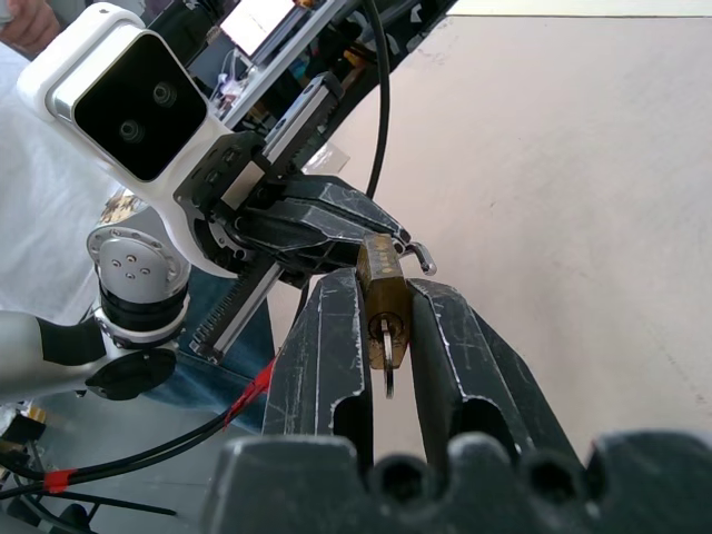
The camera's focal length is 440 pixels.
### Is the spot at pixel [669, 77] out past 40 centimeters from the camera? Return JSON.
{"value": false}

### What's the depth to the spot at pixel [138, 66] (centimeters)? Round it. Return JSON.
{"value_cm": 14}

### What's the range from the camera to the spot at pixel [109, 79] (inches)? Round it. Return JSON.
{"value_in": 5}

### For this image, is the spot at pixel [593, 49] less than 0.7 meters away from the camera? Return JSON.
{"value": true}

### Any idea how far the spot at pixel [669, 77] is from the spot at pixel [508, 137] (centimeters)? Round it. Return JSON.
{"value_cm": 10}

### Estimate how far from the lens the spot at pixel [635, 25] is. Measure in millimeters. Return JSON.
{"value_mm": 312}

